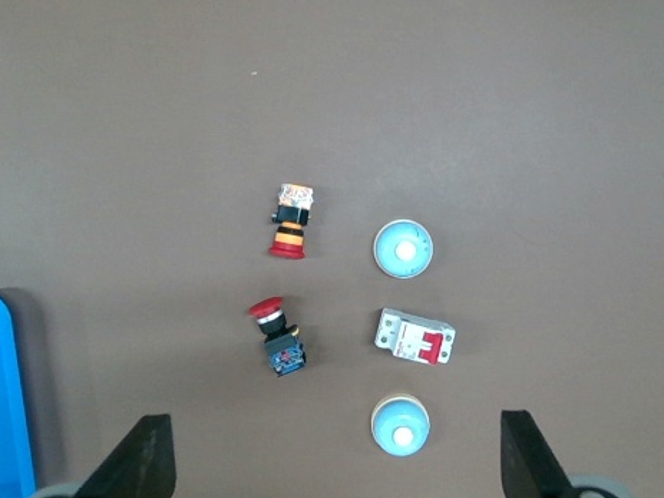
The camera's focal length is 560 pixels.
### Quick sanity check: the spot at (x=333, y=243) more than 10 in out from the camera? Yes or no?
Yes

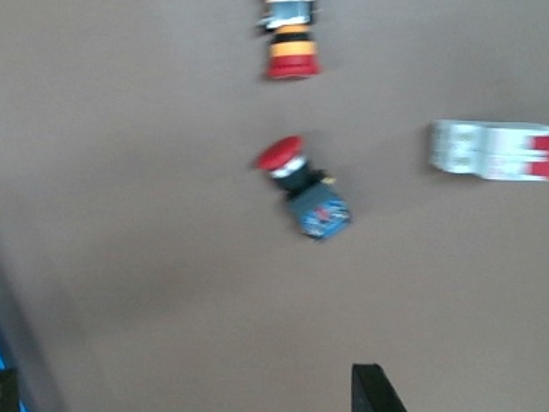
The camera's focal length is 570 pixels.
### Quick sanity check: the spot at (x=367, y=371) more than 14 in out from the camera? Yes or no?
No

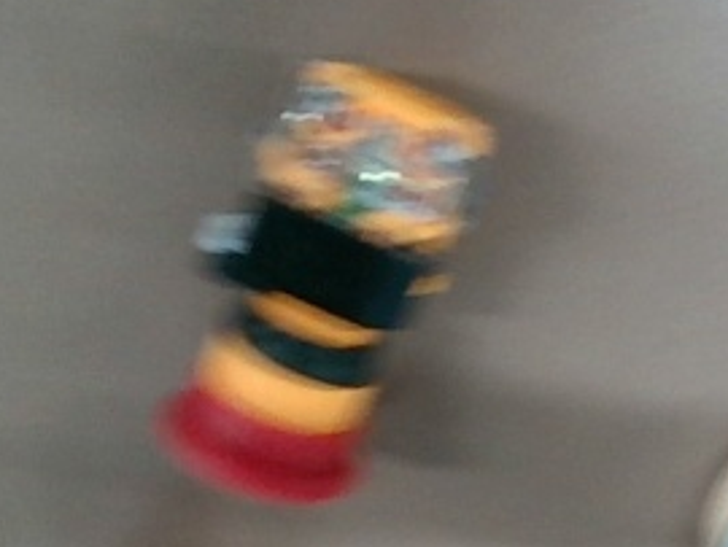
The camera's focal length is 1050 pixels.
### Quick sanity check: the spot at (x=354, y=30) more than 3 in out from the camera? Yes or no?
Yes

